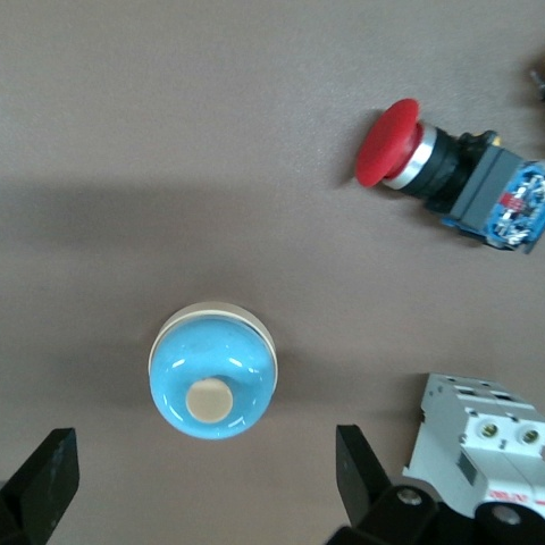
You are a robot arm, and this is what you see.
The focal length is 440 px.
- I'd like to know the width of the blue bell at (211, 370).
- 5.9 cm
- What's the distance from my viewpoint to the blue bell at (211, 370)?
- 18.9 cm
